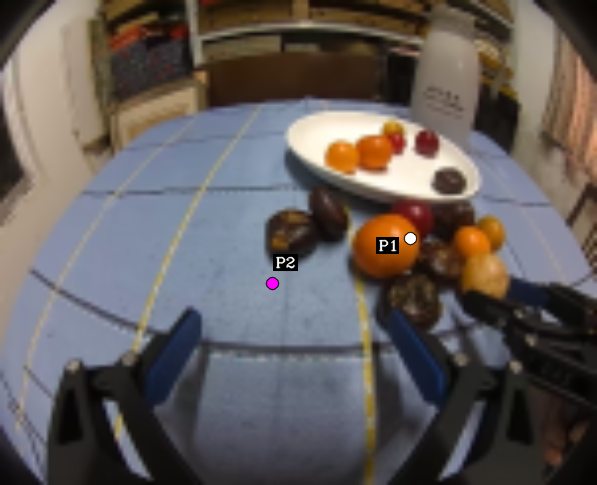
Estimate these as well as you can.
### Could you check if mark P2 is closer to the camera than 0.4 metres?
yes

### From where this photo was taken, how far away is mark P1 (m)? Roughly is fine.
0.13

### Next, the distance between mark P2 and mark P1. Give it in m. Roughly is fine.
0.10

